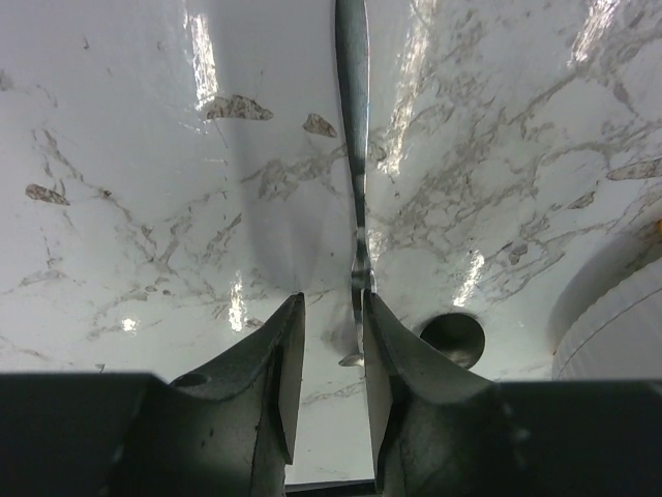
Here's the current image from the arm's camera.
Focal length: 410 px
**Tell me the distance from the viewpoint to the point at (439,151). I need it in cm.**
11.6

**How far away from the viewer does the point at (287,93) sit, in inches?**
3.9

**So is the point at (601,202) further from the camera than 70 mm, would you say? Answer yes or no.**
Yes

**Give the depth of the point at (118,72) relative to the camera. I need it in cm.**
9.3

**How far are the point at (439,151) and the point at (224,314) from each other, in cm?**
10.0

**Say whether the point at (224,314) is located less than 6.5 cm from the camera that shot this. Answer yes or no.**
No

